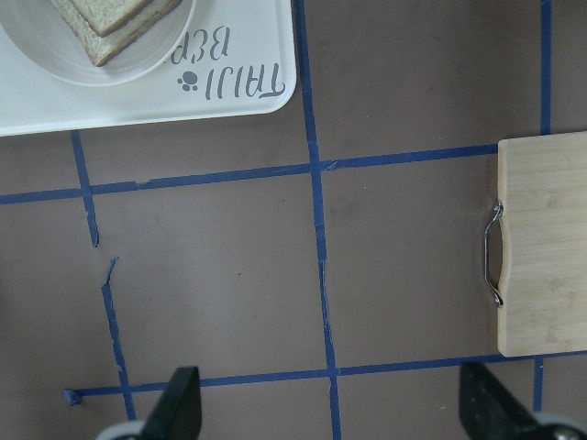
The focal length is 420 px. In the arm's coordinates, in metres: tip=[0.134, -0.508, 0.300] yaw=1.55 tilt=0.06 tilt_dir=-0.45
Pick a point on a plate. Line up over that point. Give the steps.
Plate: at (33, 25)
Spot straight below the gripper: (314, 231)
Error right in the picture ≈ -0.275 m
Error up in the picture ≈ 0.212 m
Picture right, in the arm's axes = (cos(yaw), sin(yaw)) = (cos(1.55), sin(1.55)) = (0.021, 1.000)
Picture up, in the arm's axes = (-sin(yaw), cos(yaw)) = (-1.000, 0.021)
Move = error right · picture right + error up · picture up = -0.275 · (0.021, 1.000) + 0.212 · (-1.000, 0.021) = (-0.218, -0.271) m
New position = tip + move = (0.134, -0.508) + (-0.218, -0.271) = (-0.084, -0.779) m
Distance to move = √((-0.218)² + (-0.271)²) = 0.348 m
Already lined up (within 0.02 m)? 0.348 ≥ 0.02, so no
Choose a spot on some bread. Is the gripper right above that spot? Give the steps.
Bread: at (101, 49)
Spot straight below the gripper: (314, 231)
Error right in the picture ≈ -0.201 m
Error up in the picture ≈ 0.183 m
Picture right, in the arm's axes = (cos(yaw), sin(yaw)) = (cos(1.55), sin(1.55)) = (0.021, 1.000)
Picture up, in the arm's axes = (-sin(yaw), cos(yaw)) = (-1.000, 0.021)
Move = error right · picture right + error up · picture up = -0.201 · (0.021, 1.000) + 0.183 · (-1.000, 0.021) = (-0.187, -0.197) m
New position = tip + move = (0.134, -0.508) + (-0.187, -0.197) = (-0.053, -0.705) m
Distance to move = √((-0.187)² + (-0.197)²) = 0.272 m
Lined up (within 0.02 m)? 0.272 ≥ 0.02, so no
